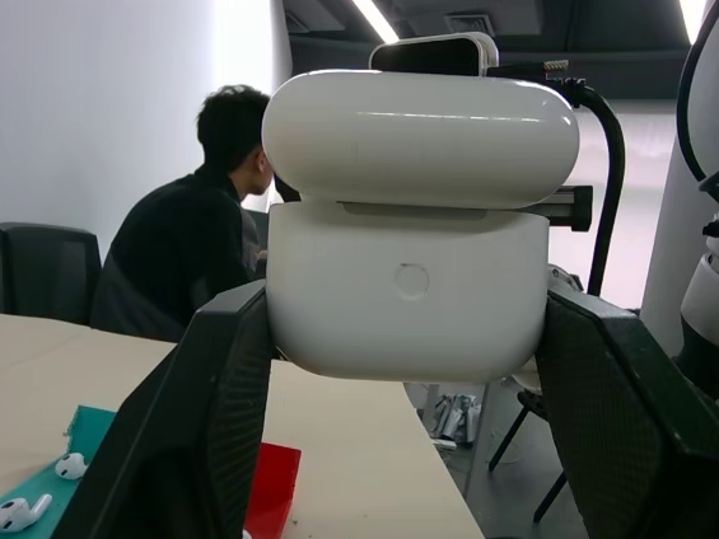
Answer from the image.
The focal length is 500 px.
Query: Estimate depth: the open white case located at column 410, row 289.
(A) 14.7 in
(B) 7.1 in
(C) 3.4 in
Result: C
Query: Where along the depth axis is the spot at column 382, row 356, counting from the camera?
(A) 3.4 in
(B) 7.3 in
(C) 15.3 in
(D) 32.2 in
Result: A
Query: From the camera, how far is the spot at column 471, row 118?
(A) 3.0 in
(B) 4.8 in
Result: A
